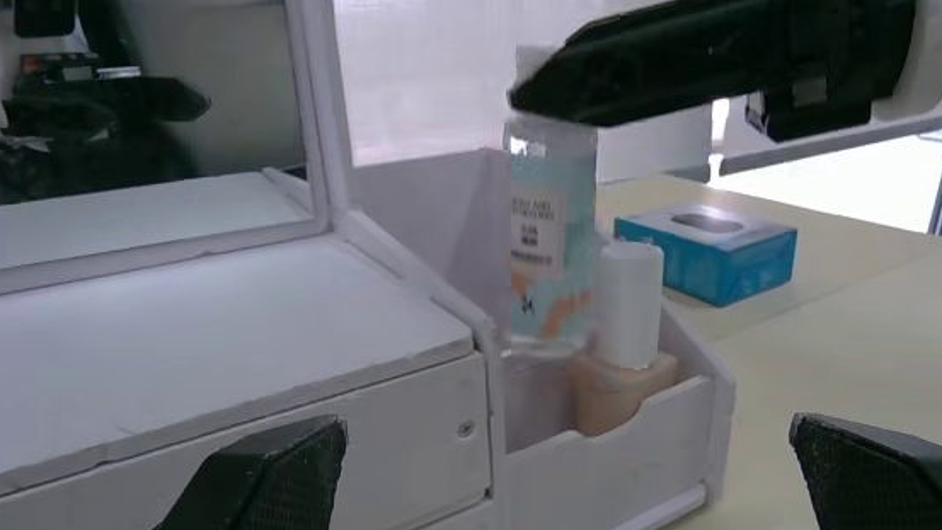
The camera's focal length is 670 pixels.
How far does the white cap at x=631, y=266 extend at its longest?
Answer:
4.9 cm.
